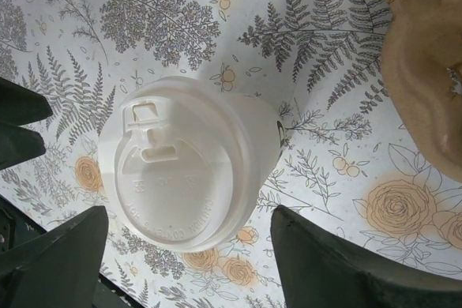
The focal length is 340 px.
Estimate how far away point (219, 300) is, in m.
0.329
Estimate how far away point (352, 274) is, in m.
0.075
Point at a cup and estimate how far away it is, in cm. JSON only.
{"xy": [189, 144], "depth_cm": 15.8}
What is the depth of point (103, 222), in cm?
14.2
